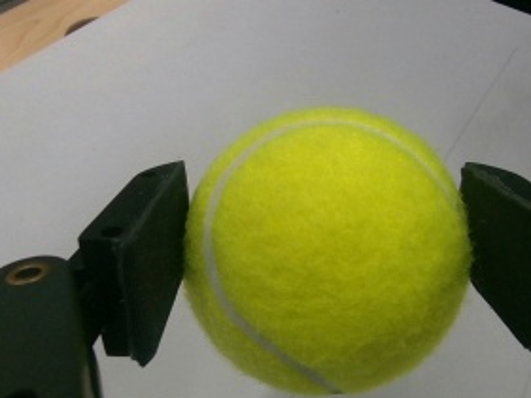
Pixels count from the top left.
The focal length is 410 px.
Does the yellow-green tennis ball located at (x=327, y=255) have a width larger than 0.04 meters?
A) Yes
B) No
A)
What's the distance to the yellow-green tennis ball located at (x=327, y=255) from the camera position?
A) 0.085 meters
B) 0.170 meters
A)
